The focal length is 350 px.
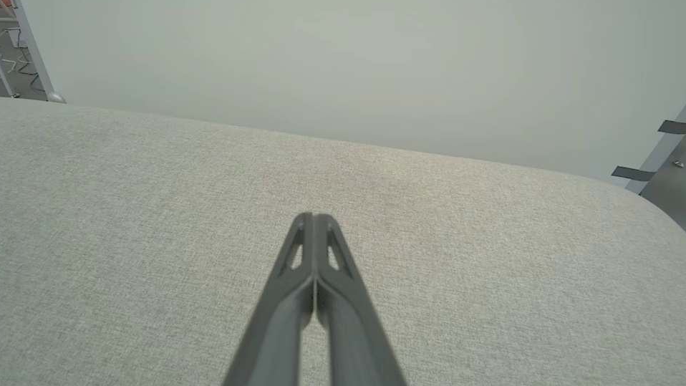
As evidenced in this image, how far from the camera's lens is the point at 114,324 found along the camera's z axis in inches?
8.35

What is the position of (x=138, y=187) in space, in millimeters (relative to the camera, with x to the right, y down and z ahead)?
(-195, -5, 313)

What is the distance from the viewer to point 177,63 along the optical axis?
0.624 m

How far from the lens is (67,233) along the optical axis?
259 millimetres

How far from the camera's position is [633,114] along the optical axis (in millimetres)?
581

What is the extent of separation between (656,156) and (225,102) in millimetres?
756

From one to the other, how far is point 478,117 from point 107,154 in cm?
55.4

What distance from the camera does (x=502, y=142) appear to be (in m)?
0.638

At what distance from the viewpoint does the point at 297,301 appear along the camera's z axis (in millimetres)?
75

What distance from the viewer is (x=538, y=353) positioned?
0.818 feet

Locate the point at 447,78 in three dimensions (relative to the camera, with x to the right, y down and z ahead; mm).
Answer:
(165, -183, 580)

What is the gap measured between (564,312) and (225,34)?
1.954ft

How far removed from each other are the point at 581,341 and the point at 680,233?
258mm

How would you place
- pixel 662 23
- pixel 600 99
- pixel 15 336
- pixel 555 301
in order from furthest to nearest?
pixel 600 99, pixel 662 23, pixel 555 301, pixel 15 336

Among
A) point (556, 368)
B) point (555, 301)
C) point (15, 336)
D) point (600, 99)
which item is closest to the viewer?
point (15, 336)

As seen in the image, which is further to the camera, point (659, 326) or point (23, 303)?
point (659, 326)

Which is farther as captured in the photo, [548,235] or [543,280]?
[548,235]

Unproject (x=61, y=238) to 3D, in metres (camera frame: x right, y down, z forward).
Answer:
(-0.226, 0.037, 0.255)

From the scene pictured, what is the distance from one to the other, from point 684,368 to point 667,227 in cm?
20.8

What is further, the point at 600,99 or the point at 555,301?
the point at 600,99

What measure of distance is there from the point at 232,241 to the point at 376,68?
41.6 cm

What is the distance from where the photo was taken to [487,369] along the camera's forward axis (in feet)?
0.768

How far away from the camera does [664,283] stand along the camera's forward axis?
1.084ft
